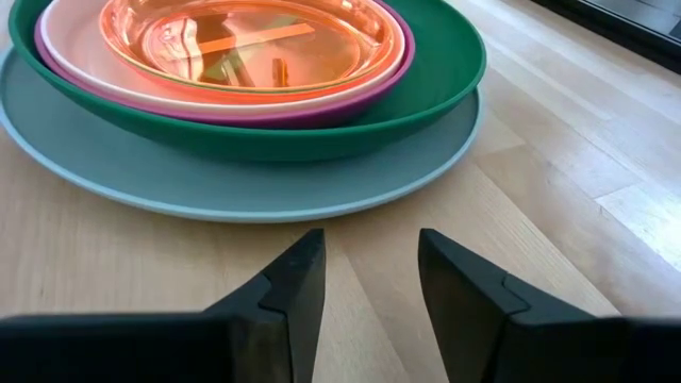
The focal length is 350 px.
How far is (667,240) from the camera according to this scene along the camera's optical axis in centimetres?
17.3

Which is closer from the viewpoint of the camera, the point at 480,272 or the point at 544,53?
the point at 480,272

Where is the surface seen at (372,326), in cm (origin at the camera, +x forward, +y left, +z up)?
(12.3, -1.2, -4.8)

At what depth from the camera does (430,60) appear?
0.739 ft

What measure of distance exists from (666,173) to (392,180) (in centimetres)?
18.6

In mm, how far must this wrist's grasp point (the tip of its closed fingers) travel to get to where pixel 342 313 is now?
32

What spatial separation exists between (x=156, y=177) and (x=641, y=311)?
212 mm

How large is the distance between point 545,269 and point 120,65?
0.212 metres

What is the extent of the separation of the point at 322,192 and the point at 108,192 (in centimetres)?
8.4

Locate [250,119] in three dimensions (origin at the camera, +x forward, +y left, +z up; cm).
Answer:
(13.4, 3.5, 2.8)

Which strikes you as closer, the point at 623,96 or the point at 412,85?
the point at 412,85

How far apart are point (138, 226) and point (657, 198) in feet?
0.885

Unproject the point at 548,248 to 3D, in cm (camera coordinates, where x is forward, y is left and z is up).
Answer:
(16.0, -9.7, -2.6)

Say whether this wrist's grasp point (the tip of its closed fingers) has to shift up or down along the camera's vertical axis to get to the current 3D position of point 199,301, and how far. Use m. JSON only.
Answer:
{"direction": "down", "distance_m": 0.020}

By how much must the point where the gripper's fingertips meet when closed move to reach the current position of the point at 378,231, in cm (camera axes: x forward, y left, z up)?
(4.5, -0.6, 0.1)

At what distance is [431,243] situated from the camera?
92mm

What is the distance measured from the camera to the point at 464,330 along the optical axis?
7.5 cm

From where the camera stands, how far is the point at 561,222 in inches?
6.77

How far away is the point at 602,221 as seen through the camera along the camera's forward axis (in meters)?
0.176

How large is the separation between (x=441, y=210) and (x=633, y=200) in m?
0.118

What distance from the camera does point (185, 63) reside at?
17.7cm

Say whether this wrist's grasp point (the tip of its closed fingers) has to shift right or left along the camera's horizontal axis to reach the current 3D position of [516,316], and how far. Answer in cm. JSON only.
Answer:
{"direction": "right", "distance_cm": 1.9}

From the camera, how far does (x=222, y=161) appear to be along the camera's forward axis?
0.162 m

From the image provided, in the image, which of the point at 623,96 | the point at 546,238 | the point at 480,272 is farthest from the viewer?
the point at 623,96

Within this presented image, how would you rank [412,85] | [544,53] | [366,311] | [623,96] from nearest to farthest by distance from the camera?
1. [366,311]
2. [412,85]
3. [623,96]
4. [544,53]

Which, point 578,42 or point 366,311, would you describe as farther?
point 578,42

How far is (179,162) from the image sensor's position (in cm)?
15.6
